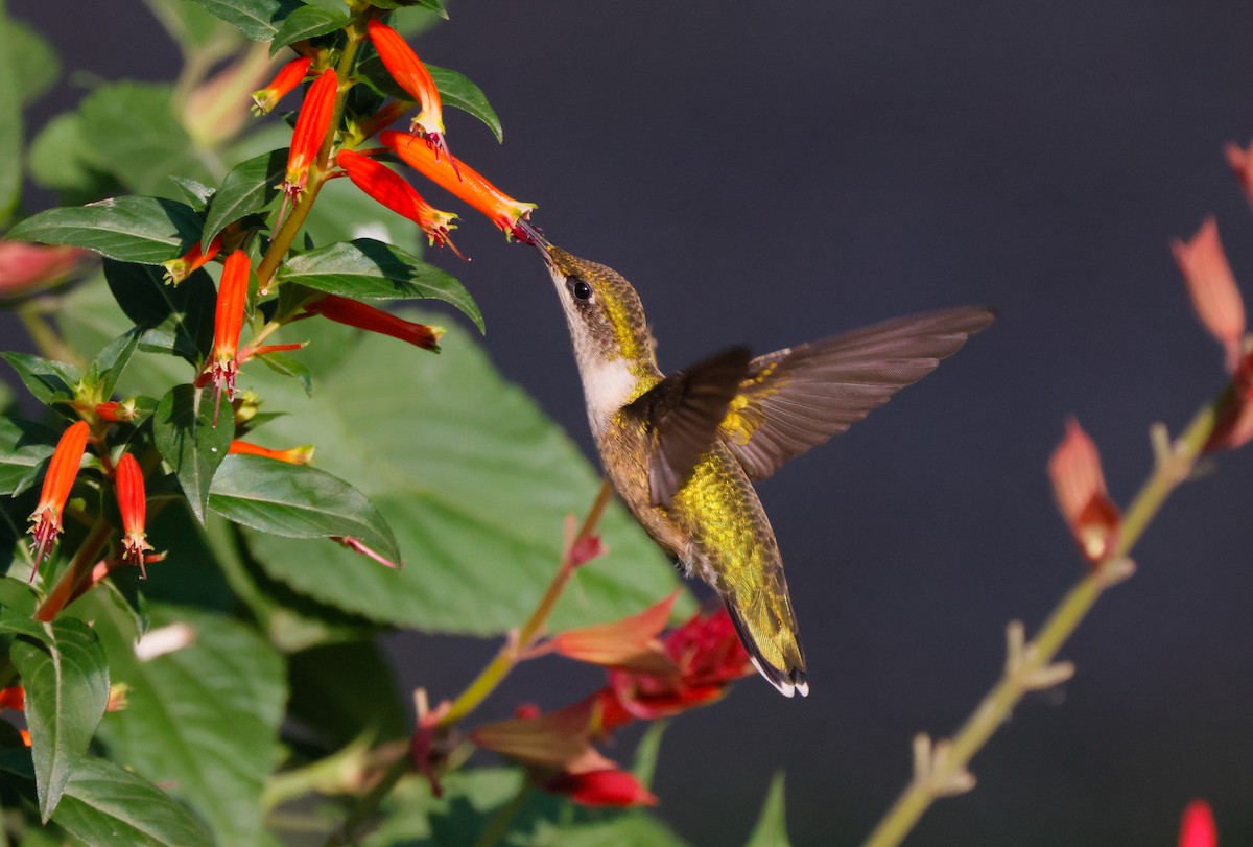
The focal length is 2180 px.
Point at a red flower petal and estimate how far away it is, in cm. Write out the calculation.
Pixel: (1084, 494)
Edge pixels: (1066, 422), (1102, 559)
Span in the image = √((1102 - 1066)² + (559 - 422)²) = 142 px
Actual span ≈ 2.4 cm
Distance from the camera = focal length × actual span / span in the image = 2180 × 2.4 / 142 = 36.8 cm
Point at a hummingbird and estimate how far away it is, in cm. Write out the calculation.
Pixel: (729, 437)
Edge pixels: (538, 237), (808, 691)
Span in the image = √((808 - 538)² + (691 - 237)²) = 528 px
Actual span ≈ 8.9 cm
Distance from the camera = focal length × actual span / span in the image = 2180 × 8.9 / 528 = 36.7 cm
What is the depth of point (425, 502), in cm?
42.4
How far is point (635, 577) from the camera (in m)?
0.417
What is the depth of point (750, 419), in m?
0.387
